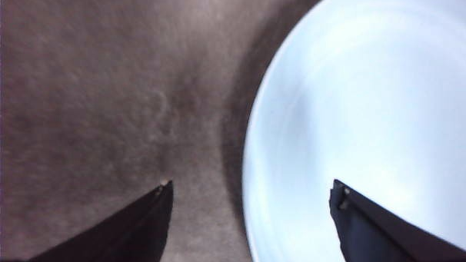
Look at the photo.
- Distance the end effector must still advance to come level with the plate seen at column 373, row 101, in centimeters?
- approximately 6.2 centimeters
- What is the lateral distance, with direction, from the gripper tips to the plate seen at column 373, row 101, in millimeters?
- right by 64 millimeters
